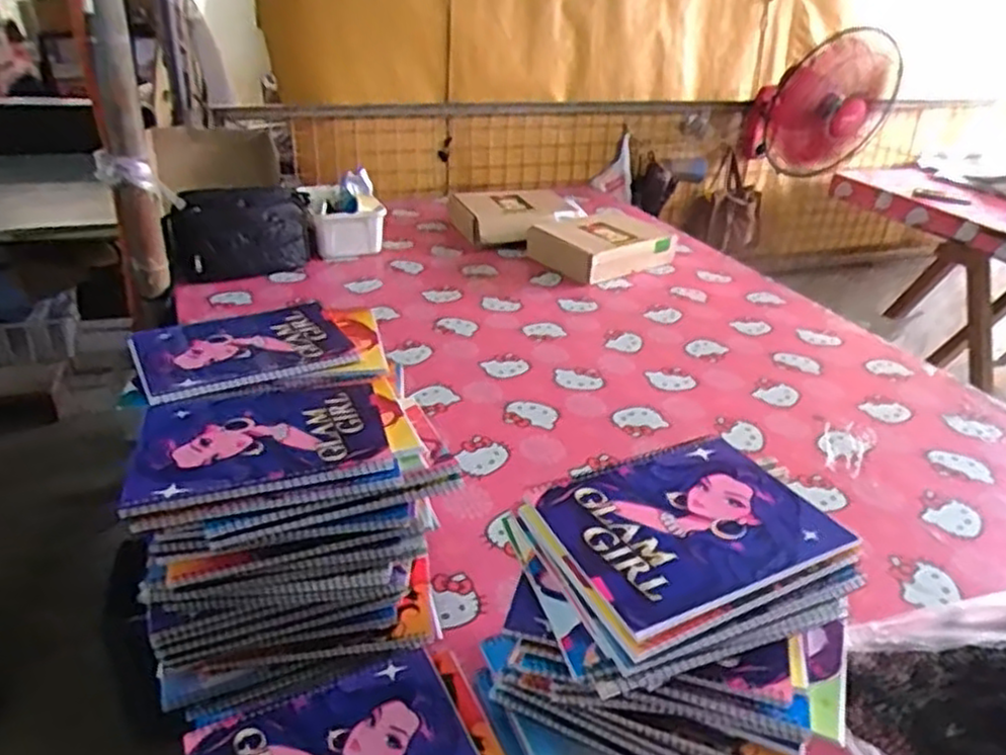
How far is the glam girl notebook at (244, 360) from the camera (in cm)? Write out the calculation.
Opposite edges: (133, 378), (351, 338)
Physical size ≈ 22.6 cm
Apparent size = √((351 - 133)² + (378 - 338)²) = 222 px
Focal length ≈ 730 px
Distance = focal length × physical size / apparent size = 730 × 22.6 / 222 = 74.3 cm
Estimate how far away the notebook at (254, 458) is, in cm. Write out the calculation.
Opposite edges: (127, 465), (382, 420)
Physical size ≈ 21.7 cm
Apparent size = √((382 - 127)² + (465 - 420)²) = 259 px
Distance = focal length × physical size / apparent size = 730 × 21.7 / 259 = 61.2 cm
